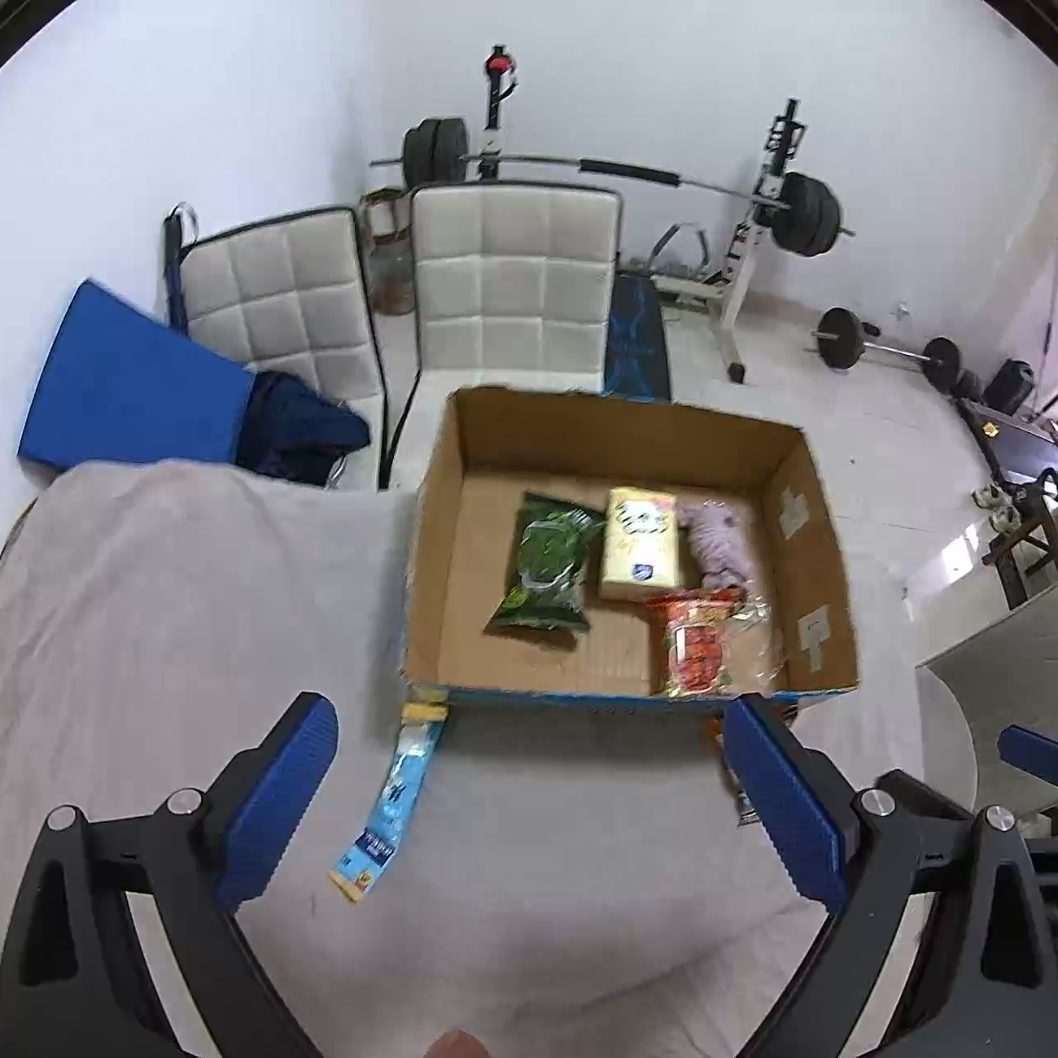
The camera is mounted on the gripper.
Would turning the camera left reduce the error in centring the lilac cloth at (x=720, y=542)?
No.
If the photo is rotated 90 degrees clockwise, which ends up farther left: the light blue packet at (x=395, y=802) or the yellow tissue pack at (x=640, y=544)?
The light blue packet.
